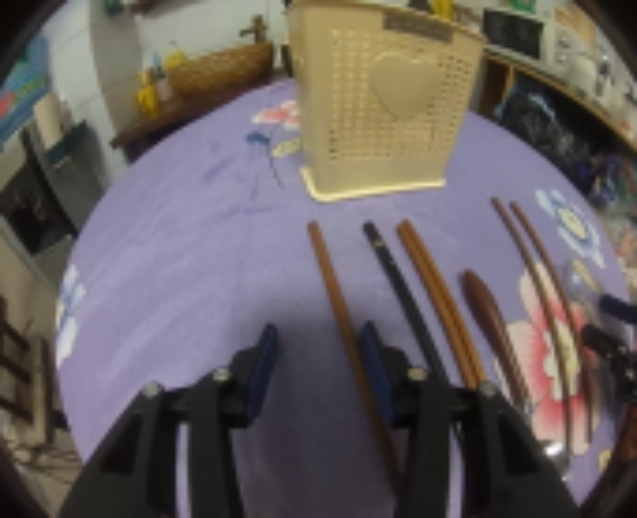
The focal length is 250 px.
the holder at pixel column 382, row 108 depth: 13 cm
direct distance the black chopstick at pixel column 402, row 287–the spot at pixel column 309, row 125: 12 cm
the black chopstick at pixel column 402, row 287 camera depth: 14 cm
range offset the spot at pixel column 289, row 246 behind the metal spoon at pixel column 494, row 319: 5 cm
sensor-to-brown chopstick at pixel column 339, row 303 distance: 14 cm
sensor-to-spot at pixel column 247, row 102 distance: 37 cm
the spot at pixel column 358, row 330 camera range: 13 cm
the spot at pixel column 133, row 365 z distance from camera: 11 cm
